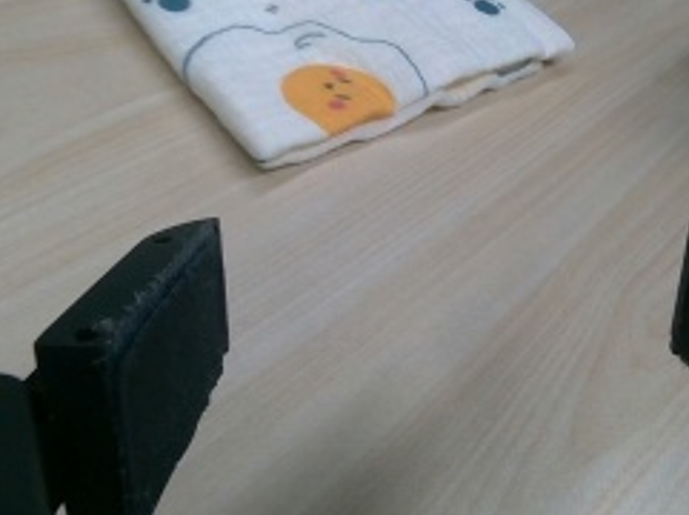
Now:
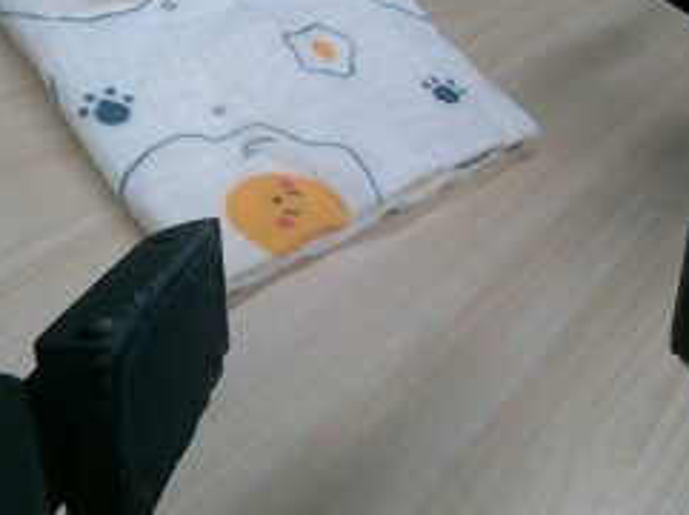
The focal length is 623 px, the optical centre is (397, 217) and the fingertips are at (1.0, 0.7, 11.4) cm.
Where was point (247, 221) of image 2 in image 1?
[301, 101]
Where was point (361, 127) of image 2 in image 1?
[407, 28]
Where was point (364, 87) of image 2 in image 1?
out of view
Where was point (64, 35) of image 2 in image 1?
out of view
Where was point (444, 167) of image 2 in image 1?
[486, 69]
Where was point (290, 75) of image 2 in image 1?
out of view
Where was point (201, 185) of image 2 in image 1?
[258, 68]
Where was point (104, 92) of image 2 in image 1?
out of view
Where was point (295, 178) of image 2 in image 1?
[346, 69]
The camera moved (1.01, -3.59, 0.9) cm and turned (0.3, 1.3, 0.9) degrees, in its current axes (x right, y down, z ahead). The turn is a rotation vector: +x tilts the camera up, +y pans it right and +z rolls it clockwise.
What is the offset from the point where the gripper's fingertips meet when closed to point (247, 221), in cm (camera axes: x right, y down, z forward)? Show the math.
In image 1: (301, 101)
Lens distortion: small
Without the rotation = (301, 101) rotated by (-0.3, -1.3, -0.9) degrees = (285, 106)
Parallax in y = 106 - 221 = -115 px
Pixels from centre = 106 - 217 = -111 px
Depth = (focal length * move down - pixels from centre * move ahead) / parallax = (623 * (-3.59) - (-111) * 0.9) / (-115) = (-2236.57 - (-99.9)) / (-115) = -2136.67 / (-115) = 18.6 cm
Right of the camera = (x - centre x) * depth / focal length = (247 - 397) * 18.6 / 623 = -4.5 cm
Down from the camera = (y - centre y) * depth / focal length = (221 - 217) * 18.6 / 623 = 0.1 cm
From the fingertips = (right, down, depth) - fingertips = (-4.5, 0.1, 18.6) - (1.0, 0.7, 11.4) = (-5.5, -0.6, 7.2) cm
Between the fingers? no
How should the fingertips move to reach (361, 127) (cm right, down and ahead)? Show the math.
In image 1: (407, 28)
Lens distortion: small
Without the rotation = (407, 28) rotated by (-0.3, -1.3, -0.9) degrees = (390, 32)
Parallax in y = 32 - 127 = -95 px
Pixels from centre = 32 - 217 = -185 px
Depth = (focal length * move down - pixels from centre * move ahead) / parallax = (623 * (-3.59) - (-185) * 0.9) / (-95) = (-2236.57 - (-166.5)) / (-95) = -2070.07 / (-95) = 21.8 cm
Right of the camera = (x - centre x) * depth / focal length = (361 - 397) * 21.8 / 623 = -1.3 cm
Down from the camera = (y - centre y) * depth / focal length = (127 - 217) * 21.8 / 623 = -3.1 cm
From the fingertips = (right, down, depth) - fingertips = (-1.3, -3.1, 21.8) - (1.0, 0.7, 11.4) = (-2.3, -3.8, 10.4) cm
Between the fingers? no
